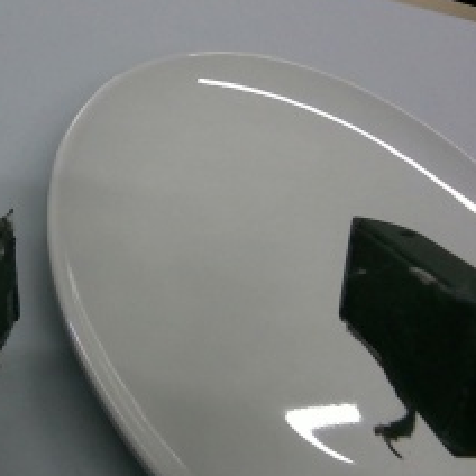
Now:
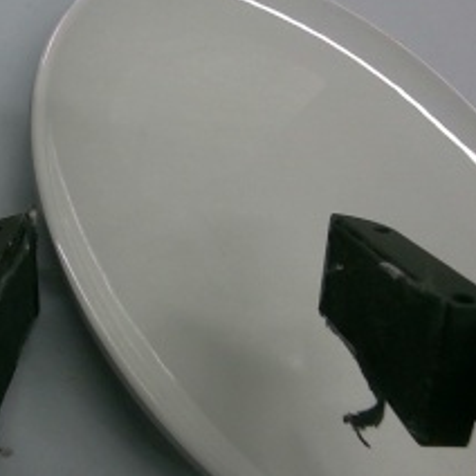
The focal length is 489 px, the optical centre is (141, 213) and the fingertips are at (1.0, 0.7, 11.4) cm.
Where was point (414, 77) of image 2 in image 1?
[404, 133]
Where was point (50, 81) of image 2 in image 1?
[68, 161]
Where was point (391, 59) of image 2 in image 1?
[381, 118]
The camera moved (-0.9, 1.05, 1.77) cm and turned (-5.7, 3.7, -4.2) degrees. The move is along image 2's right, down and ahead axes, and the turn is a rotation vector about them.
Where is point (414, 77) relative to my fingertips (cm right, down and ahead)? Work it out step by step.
Same point in image 1: (404, 133)
Lens distortion: small
Without the rotation = (404, 133) rotated by (5.7, -3.7, 4.2) degrees = (376, 104)
Shift in x = 376 − 414 = -38 px
Pixels from centre = 376 − 141 = 235 px
Depth = (focal length × move right − pixels from centre × move ahead) / shift = (489 × (-0.9) − 235 × 1.77) / (-38) = (-440.1 − 415.95) / (-38) = -856.05 / (-38) = 22.5 cm
Right of the camera = (x − centre x) × depth / focal length = (414 − 141) × 22.5 / 489 = 12.6 cm
Down from the camera = (y − centre y) × depth / focal length = (77 − 213) × 22.5 / 489 = -6.3 cm
Offset = (right, down, depth) − fingertips = (12.6, -6.3, 22.5) − (1.0, 0.7, 11.4) = (11.6, -7.0, 11.1) cm
Between the fingers? no
